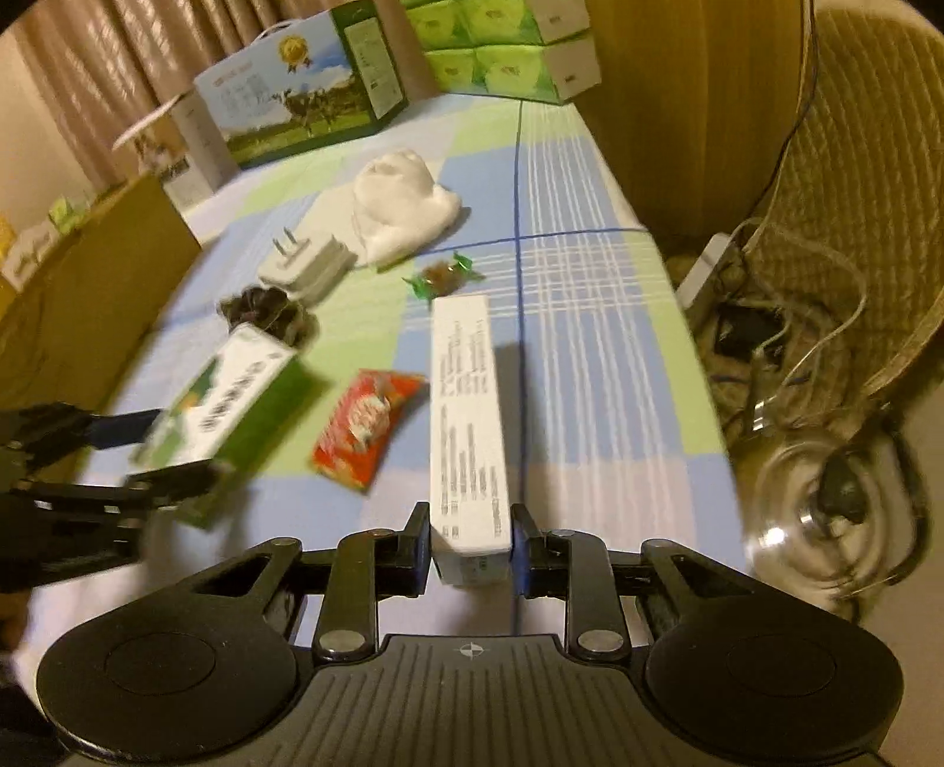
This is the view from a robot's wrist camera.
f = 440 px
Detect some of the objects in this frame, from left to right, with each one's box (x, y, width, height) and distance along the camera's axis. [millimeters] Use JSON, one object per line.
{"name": "white power adapter", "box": [258, 225, 98, 82], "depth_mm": 300}
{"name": "red snack packet", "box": [312, 370, 114, 121], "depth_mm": 214}
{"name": "crumpled white tissue", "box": [353, 150, 108, 118], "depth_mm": 306}
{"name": "green wrapped candy", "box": [404, 252, 80, 51], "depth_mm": 274}
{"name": "green tissue pack", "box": [425, 34, 176, 70], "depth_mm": 404}
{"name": "white power strip", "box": [676, 233, 57, 98], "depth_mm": 549}

